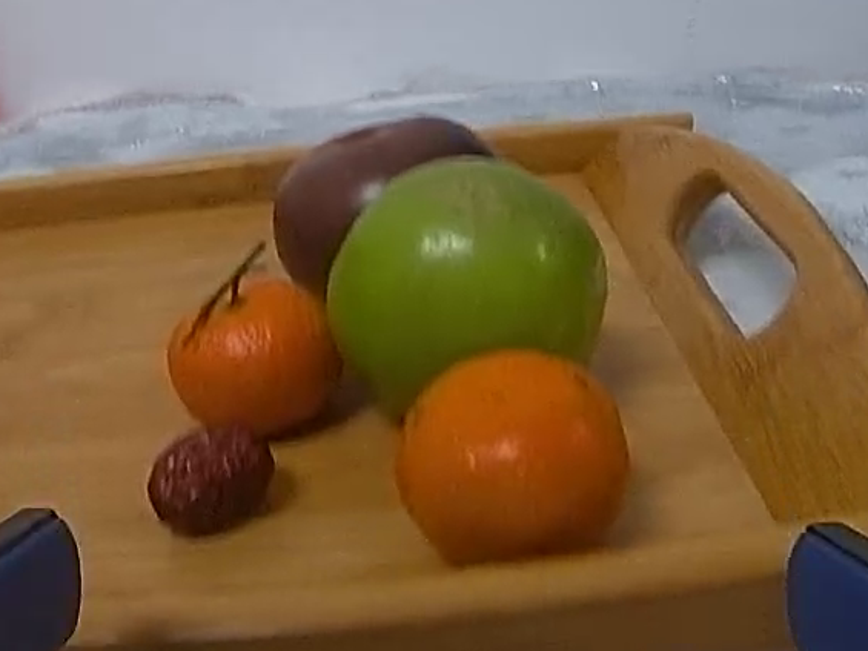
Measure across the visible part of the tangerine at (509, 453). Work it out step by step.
Physical span ≈ 4.1 cm
Edges: (395, 469), (625, 438)
Apparent span = √((625 - 395)² + (469 - 438)²) = 232 px
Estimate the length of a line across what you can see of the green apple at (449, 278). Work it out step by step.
Physical span ≈ 5.9 cm
Edges: (329, 314), (596, 235)
Apparent span = √((596 - 329)² + (314 - 235)²) = 278 px
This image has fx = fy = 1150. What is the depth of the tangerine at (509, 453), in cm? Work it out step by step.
Distance = focal length · physical span / apparent span = 1150 · 4.1 / 232 = 20.3 cm
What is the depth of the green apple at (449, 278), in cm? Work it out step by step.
Distance = focal length · physical span / apparent span = 1150 · 5.9 / 278 = 24.4 cm
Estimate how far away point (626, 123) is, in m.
0.406
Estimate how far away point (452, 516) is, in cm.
19.5
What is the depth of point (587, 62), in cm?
73.6
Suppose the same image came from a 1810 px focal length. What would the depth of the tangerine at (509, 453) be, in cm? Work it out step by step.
Distance = focal length · physical span / apparent span = 1810 · 4.1 / 232 = 32.0 cm
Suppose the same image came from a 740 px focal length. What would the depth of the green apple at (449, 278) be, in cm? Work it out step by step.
Distance = focal length · physical span / apparent span = 740 · 5.9 / 278 = 15.7 cm
